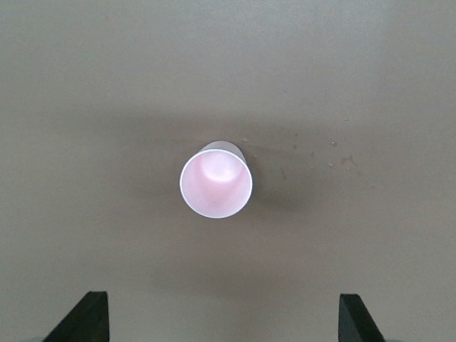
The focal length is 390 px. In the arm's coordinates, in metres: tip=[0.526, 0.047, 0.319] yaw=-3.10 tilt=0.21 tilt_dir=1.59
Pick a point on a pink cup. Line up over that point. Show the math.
Pink cup: pixel (217, 183)
Going straight down, the gripper lands at: (242, 127)
Offset right in the image: about -0.033 m
Offset up in the image: about -0.070 m
Image right, in the arm's axes = (cos(yaw), sin(yaw)) = (cos(-3.10), sin(-3.10)) = (-0.999, -0.042)
Image up, in the arm's axes = (-sin(yaw), cos(yaw)) = (0.042, -0.999)
Move = offset right * image right + offset up * image up = -0.033 * (-0.999, -0.042) + (-0.070) * (0.042, -0.999) = (0.030, 0.071) m
New position = tip + move = (0.526, 0.047) + (0.030, 0.071) = (0.556, 0.118) m
Length of the move = sqrt(0.030^2 + 0.071^2) = 0.077 m
Lined up before the move (within 0.02 m)? 0.077 >= 0.02, so no
